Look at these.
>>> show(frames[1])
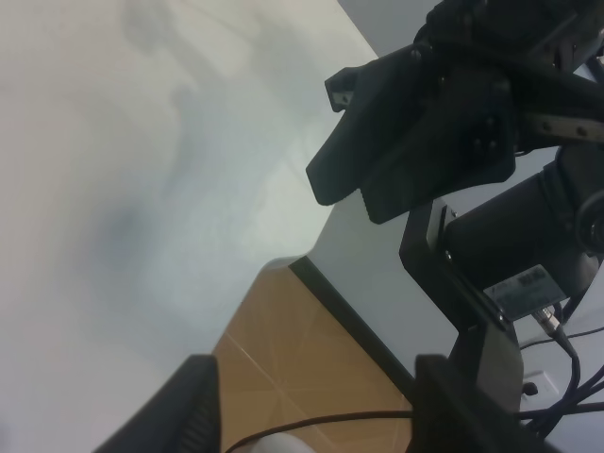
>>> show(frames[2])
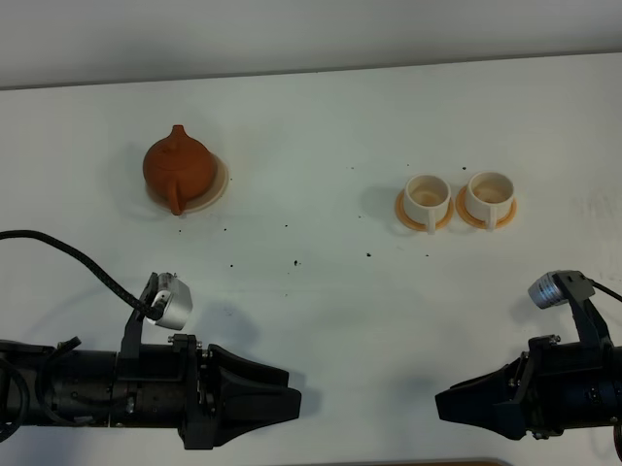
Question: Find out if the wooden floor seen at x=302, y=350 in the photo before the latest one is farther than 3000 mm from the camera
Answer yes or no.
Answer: no

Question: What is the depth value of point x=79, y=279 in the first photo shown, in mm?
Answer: 247 mm

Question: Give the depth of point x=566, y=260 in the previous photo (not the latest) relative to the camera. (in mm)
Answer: 430 mm

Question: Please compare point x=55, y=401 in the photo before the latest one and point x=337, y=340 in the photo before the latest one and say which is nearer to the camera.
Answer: point x=55, y=401 in the photo before the latest one

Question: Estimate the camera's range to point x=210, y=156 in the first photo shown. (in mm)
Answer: 350 mm

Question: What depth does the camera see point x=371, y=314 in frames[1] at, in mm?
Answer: 1779 mm

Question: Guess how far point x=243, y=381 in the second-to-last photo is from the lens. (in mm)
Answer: 1401 mm

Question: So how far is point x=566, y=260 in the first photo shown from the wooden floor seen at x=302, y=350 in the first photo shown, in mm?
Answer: 1236 mm

